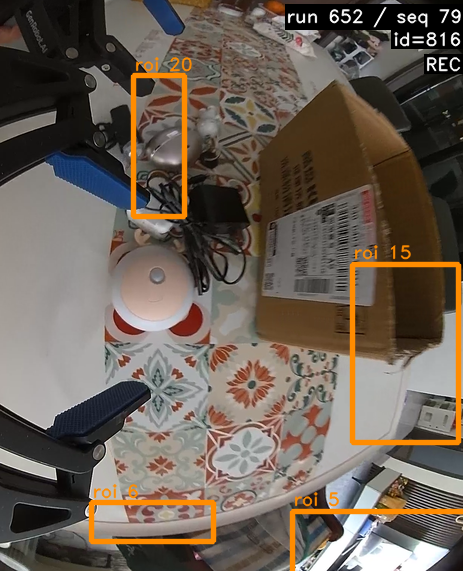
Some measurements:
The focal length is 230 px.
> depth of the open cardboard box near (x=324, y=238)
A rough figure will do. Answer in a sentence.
The open cardboard box near (x=324, y=238) appears at a camera distance of 15 centimeters.
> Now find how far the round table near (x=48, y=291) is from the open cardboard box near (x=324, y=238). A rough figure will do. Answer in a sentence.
The estimated distance from the round table near (x=48, y=291) to the open cardboard box near (x=324, y=238) is 23 centimeters.
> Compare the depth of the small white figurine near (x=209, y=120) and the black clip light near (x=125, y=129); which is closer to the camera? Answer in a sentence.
Between the black clip light near (x=125, y=129) and the small white figurine near (x=209, y=120), the nearer to the camera turns out to be the black clip light.
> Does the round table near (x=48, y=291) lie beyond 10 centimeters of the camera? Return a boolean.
True
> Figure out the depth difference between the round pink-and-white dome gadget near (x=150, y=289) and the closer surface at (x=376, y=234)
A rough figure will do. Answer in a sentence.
With the surface at (x=376, y=234) set to zero depth, the round pink-and-white dome gadget near (x=150, y=289) sits at 6 centimeters.
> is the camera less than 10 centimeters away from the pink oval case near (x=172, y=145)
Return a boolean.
False
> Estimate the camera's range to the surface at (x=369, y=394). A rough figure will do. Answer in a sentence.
From the lens, the surface at (x=369, y=394) is about 33 centimeters away.
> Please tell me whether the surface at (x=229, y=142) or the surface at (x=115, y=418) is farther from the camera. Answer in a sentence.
Given the surface at (x=229, y=142) and the surface at (x=115, y=418), the farther one from the lens is the surface at (x=229, y=142).
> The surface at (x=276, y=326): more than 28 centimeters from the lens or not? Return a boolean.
False
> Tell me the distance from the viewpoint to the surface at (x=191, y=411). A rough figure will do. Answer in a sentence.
The scene depth at the surface at (x=191, y=411) is 20 centimeters.
